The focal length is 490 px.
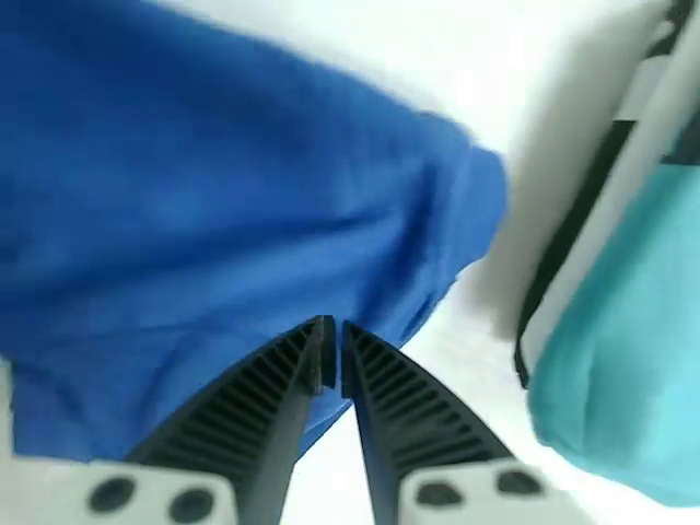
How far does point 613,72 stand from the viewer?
17.0 cm

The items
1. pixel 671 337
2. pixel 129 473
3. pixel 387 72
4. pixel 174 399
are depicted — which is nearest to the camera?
pixel 129 473

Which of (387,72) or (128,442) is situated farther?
(128,442)

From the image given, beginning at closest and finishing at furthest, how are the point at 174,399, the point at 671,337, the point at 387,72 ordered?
the point at 671,337 < the point at 387,72 < the point at 174,399

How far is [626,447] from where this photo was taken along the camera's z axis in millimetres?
148

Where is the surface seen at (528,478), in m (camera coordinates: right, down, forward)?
(0.026, 0.033, 0.075)

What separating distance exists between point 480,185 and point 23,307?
18.3 centimetres

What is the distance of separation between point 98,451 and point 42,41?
0.539 feet

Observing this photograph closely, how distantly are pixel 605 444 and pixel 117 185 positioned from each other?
0.613ft

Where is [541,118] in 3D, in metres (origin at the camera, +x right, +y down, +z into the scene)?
(0.064, -0.051, 0.175)

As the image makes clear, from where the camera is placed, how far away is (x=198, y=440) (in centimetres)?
8.6

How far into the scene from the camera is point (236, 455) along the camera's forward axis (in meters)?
0.08

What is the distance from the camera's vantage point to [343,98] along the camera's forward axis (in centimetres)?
17.3

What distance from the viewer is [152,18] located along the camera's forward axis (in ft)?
0.54

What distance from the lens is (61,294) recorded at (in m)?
0.19

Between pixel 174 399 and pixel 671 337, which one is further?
pixel 174 399

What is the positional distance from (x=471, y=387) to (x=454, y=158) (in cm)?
9.6

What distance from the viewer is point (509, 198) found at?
0.18 metres

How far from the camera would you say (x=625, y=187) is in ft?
0.48

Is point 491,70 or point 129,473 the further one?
point 491,70

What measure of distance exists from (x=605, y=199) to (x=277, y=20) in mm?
120

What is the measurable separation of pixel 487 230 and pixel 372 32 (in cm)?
8.1

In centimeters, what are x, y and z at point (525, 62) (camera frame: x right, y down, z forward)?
(5.6, -6.8, 16.9)
